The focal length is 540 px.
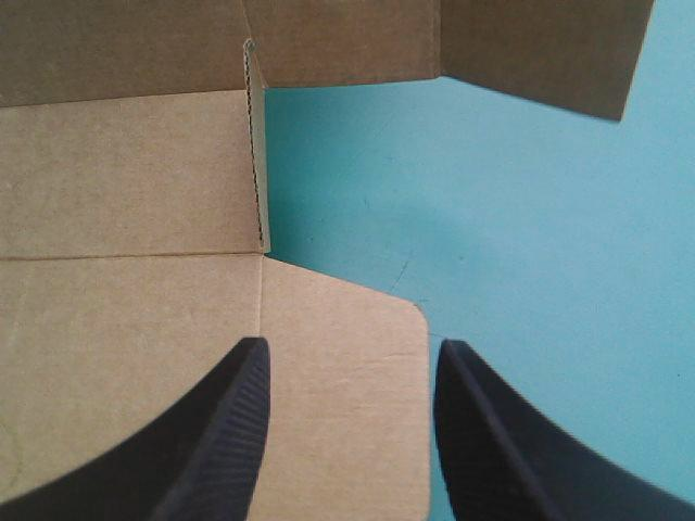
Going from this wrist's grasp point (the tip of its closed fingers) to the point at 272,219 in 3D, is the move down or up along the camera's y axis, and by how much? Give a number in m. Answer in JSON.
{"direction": "up", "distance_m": 0.043}

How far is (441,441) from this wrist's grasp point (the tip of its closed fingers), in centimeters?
2.3

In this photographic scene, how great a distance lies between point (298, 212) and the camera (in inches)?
14.69

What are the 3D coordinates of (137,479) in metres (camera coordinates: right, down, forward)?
(-0.026, 0.030, 0.067)

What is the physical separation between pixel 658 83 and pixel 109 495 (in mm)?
442

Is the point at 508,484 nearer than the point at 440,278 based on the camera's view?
Yes

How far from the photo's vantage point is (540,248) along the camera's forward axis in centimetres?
35.3

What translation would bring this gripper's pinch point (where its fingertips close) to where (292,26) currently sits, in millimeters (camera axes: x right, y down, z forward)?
(-28, -135, 143)

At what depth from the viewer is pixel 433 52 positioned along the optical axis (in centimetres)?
27.8

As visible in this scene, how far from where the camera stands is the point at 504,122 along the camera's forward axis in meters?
0.391

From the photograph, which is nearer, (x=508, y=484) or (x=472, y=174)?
(x=508, y=484)

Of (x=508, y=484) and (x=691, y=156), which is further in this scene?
(x=691, y=156)

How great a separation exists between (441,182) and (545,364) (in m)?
0.136

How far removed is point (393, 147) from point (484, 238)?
9.3cm

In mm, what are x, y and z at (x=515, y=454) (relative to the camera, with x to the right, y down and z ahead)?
(24, 31, 76)

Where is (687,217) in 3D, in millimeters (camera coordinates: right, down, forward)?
(225, -12, 357)

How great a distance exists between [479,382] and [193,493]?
5.3cm

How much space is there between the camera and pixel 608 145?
37.9 centimetres

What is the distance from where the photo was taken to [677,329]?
1.084 ft

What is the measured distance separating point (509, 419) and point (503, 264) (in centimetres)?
27.6

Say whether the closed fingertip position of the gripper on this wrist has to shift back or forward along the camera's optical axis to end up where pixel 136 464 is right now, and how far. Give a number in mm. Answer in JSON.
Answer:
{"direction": "back", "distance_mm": 51}

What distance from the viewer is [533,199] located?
1.203ft

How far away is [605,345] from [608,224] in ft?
0.266

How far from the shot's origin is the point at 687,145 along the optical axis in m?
0.376

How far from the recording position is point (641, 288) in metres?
0.341
